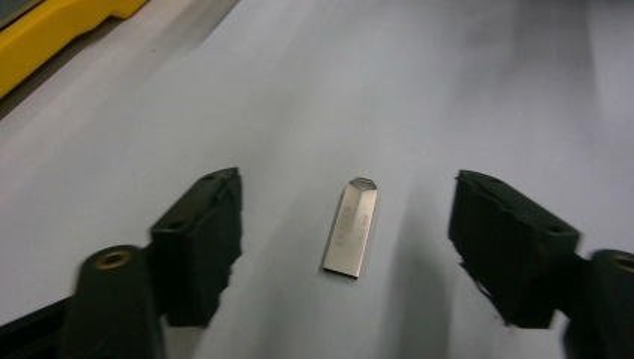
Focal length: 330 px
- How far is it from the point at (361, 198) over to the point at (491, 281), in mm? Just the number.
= 56
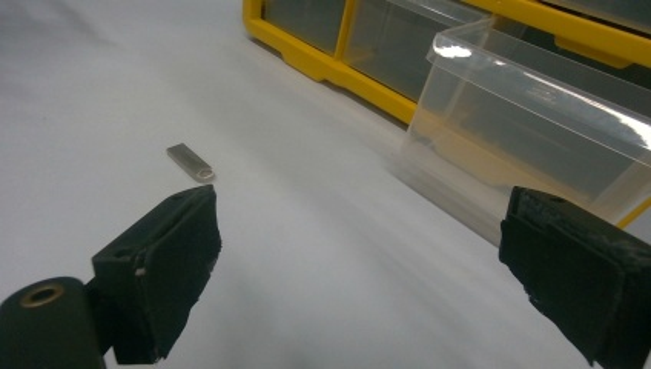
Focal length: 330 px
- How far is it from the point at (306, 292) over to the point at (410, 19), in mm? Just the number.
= 220
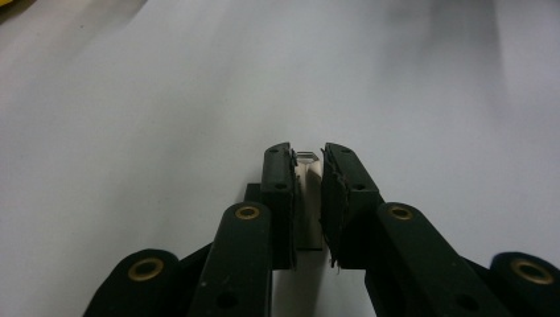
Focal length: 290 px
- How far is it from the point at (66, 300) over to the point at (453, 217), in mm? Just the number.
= 141
